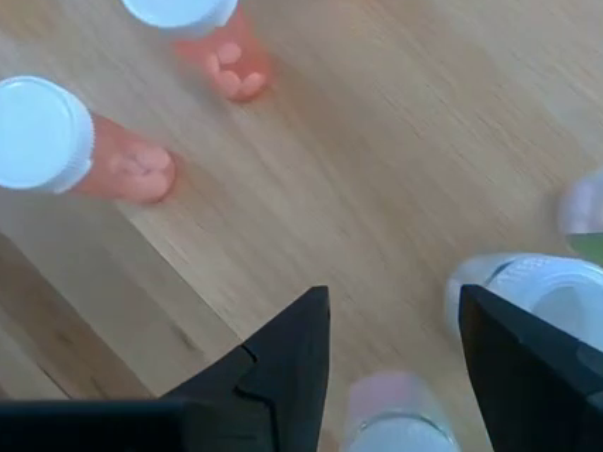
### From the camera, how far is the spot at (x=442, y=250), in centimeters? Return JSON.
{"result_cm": 15.6}

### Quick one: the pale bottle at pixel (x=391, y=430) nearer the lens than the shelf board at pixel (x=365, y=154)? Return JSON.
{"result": true}

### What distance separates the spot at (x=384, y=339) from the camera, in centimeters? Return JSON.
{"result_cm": 15.8}

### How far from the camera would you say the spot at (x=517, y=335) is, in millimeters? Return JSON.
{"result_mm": 73}

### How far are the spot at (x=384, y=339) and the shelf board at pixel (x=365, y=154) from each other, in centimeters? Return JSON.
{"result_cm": 6.6}

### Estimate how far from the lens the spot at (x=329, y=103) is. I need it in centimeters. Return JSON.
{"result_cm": 16.4}

